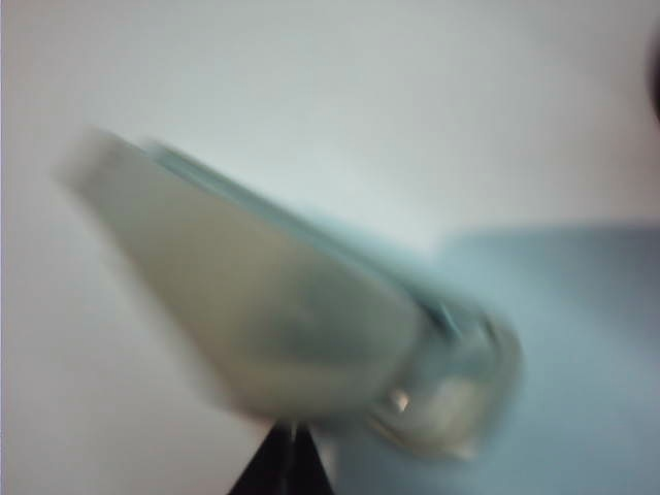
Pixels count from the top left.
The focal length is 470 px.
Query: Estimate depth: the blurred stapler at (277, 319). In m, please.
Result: 0.14m or so.
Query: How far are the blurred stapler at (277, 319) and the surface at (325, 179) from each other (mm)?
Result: About 47mm, straight-line.
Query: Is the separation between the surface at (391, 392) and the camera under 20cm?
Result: Yes.
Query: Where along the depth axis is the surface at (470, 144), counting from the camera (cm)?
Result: The camera is 14cm from the surface at (470, 144).
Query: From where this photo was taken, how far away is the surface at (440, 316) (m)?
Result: Around 0.12m.
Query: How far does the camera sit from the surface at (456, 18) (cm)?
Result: Roughly 15cm from the viewpoint.
